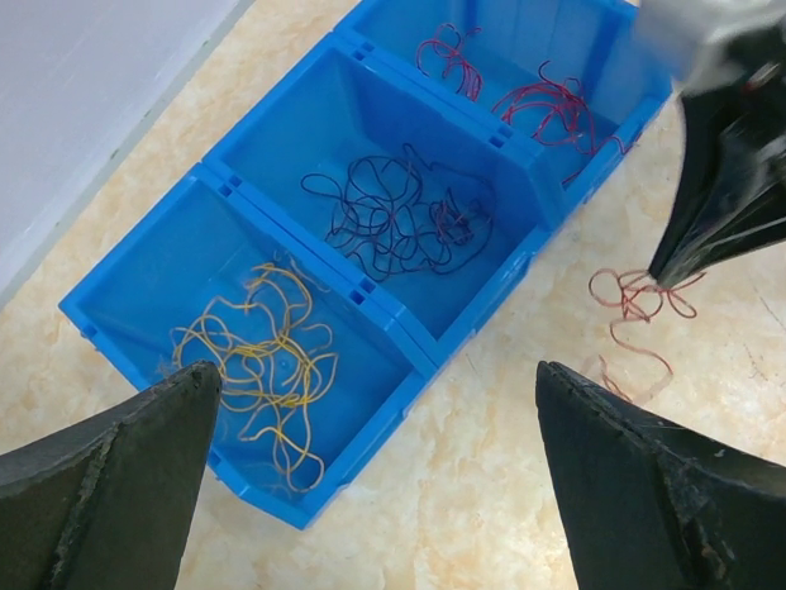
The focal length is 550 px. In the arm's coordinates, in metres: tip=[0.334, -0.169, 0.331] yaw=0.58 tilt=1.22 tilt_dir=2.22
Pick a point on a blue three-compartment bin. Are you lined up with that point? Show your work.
Blue three-compartment bin: pixel (356, 106)
Spot straight below the gripper: (448, 457)
Error right in the image ≈ -0.067 m
Error up in the image ≈ 0.303 m
Image right, in the arm's axes = (cos(yaw), sin(yaw)) = (cos(0.58), sin(0.58)) = (0.836, 0.548)
Image up, in the arm's axes = (-sin(yaw), cos(yaw)) = (-0.548, 0.836)
Move = error right × image right + error up × image up = -0.067 × (0.836, 0.548) + 0.303 × (-0.548, 0.836) = (-0.222, 0.217) m
Goal = tip + move = (0.334, -0.169) + (-0.222, 0.217) = (0.112, 0.048) m
Distance to move = √((-0.222)² + 0.217²) = 0.310 m
Lined up (within 0.02 m)? 0.310 ≥ 0.02, so no
